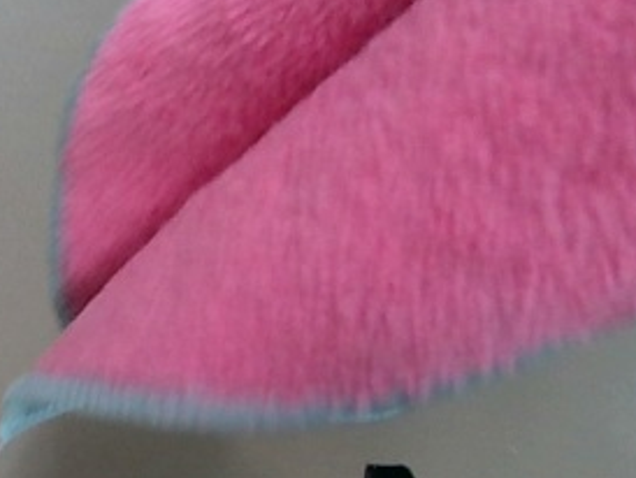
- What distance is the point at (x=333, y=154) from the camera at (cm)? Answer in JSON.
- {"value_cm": 14.6}
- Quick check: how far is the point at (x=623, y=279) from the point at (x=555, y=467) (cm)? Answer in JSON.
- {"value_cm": 34.9}
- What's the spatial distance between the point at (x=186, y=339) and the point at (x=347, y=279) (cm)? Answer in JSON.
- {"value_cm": 3.0}
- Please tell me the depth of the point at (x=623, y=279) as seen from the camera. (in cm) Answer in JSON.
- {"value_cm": 13.1}
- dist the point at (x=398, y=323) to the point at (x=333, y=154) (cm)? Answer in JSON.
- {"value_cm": 2.8}
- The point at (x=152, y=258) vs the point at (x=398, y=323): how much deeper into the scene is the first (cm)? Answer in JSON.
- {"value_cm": 2.3}
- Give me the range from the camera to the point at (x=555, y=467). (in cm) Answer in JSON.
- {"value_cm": 45.8}
